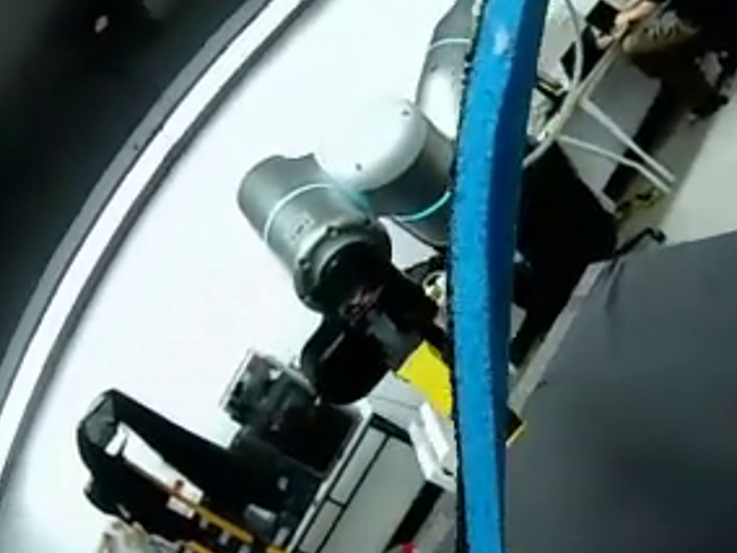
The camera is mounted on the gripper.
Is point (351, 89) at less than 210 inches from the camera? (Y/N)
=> Y.
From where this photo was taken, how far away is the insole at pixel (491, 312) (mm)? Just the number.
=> 73
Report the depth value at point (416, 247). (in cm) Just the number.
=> 316
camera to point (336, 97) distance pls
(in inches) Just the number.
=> 129
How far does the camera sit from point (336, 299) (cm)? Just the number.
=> 43
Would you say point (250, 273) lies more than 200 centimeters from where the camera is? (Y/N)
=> Y.
